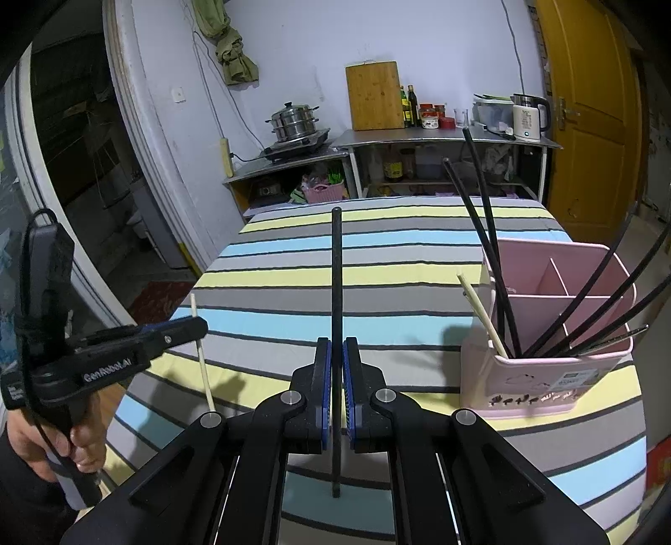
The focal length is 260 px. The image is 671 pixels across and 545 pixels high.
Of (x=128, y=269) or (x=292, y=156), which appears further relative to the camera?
(x=128, y=269)

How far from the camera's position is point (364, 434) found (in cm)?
6.6

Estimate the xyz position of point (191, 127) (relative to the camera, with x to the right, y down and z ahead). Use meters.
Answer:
(-0.748, -0.821, 1.044)

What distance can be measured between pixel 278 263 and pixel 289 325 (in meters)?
0.161

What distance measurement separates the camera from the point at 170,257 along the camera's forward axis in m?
1.892

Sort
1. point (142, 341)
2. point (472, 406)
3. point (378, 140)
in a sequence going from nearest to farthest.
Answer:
point (142, 341) < point (472, 406) < point (378, 140)

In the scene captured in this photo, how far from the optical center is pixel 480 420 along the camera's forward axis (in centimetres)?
6.1

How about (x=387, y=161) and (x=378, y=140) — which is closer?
(x=378, y=140)

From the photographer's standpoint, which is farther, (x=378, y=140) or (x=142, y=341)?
(x=378, y=140)

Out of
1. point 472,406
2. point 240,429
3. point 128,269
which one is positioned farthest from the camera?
point 128,269

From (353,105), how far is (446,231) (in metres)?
1.305

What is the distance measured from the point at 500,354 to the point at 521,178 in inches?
64.77

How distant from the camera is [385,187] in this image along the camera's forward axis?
1534 millimetres

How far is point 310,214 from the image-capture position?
2.014ft

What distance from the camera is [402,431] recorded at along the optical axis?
0.205 feet

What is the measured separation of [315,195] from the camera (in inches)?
51.51

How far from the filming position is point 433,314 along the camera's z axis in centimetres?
31.0

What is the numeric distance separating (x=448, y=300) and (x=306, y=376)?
0.925ft

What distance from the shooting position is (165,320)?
1564 mm

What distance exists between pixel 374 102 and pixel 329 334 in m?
1.471

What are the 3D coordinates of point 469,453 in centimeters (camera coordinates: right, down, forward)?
(3.6, 4.6, 5.0)

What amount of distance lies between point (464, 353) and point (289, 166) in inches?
47.72

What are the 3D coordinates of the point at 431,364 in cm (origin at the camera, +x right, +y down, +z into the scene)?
(10.8, 9.0, 25.9)
